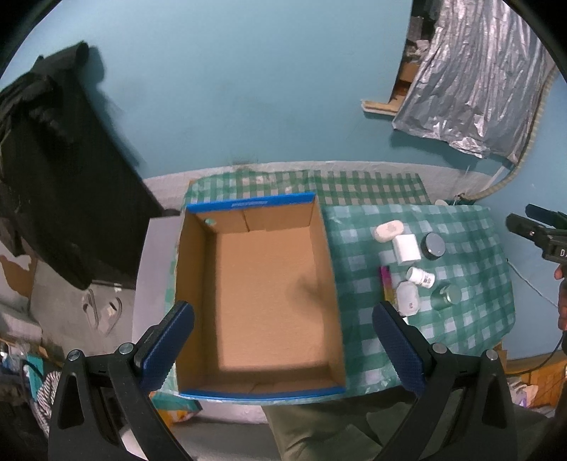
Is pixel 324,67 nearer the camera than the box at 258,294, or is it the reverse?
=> That would be the box at 258,294.
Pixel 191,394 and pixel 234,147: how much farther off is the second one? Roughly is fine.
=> Just about 0.60 m.
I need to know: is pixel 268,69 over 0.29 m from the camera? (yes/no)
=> yes
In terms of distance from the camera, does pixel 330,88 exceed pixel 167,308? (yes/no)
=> yes
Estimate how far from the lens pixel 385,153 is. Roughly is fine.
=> Close to 0.85 m.
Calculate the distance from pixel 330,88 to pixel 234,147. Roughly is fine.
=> About 0.45 m, straight-line.
